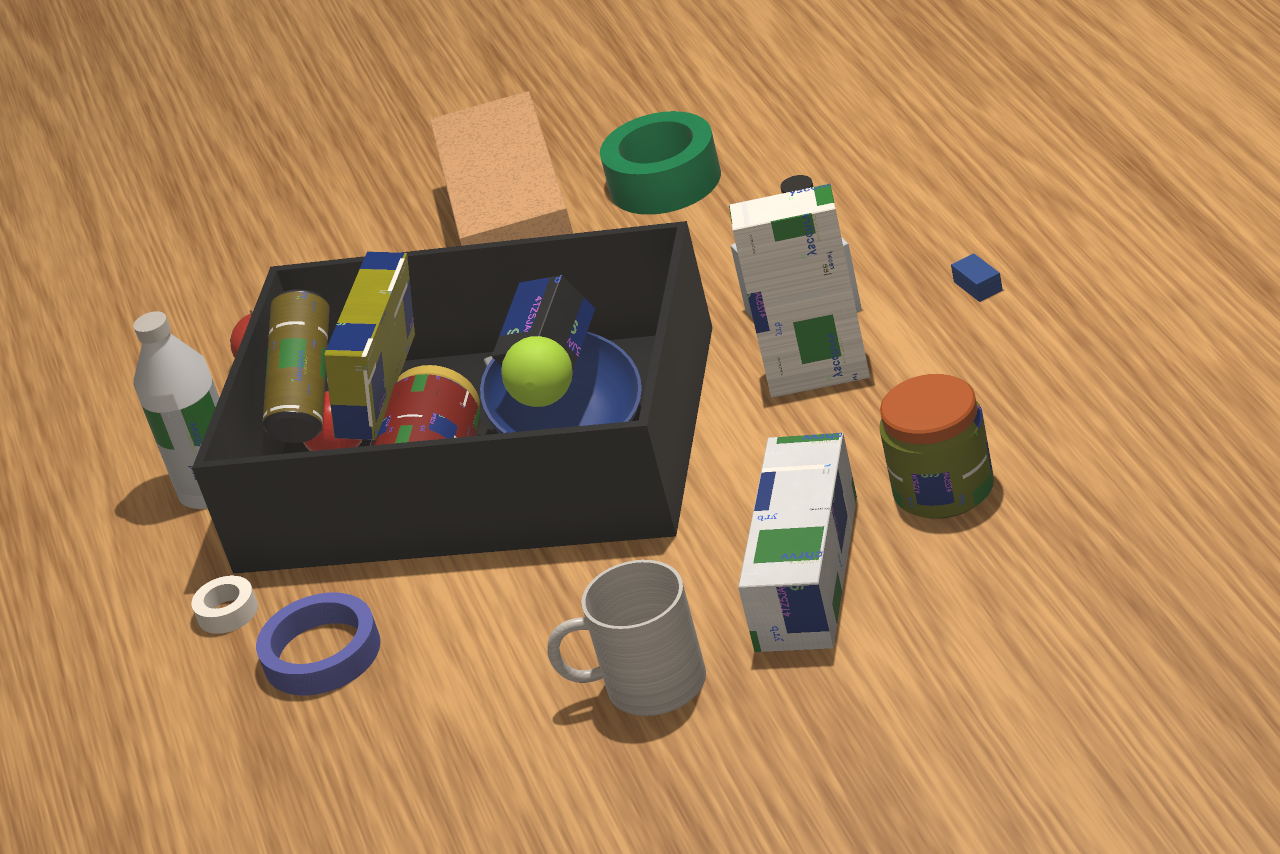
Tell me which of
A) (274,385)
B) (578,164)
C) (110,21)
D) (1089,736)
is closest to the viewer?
(1089,736)

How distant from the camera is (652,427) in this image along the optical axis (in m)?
2.358

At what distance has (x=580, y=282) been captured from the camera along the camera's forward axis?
2.619 metres

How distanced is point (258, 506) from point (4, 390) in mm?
487

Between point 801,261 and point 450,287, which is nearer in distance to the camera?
point 801,261

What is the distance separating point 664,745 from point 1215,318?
2.157 ft

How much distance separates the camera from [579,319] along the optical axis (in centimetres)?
252.7

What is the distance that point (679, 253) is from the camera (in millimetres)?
2532

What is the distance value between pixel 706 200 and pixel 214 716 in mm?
780

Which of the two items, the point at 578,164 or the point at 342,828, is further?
the point at 578,164

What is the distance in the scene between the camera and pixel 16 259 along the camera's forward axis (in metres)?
3.014

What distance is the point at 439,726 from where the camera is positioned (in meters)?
2.281

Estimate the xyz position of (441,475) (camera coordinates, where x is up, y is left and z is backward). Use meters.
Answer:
(-0.041, 0.167, -2.399)

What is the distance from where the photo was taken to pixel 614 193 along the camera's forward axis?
2834mm

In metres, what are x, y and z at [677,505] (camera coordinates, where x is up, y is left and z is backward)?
(-0.067, -0.032, -2.425)

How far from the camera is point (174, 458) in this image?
2554 millimetres

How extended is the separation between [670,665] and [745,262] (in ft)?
1.340
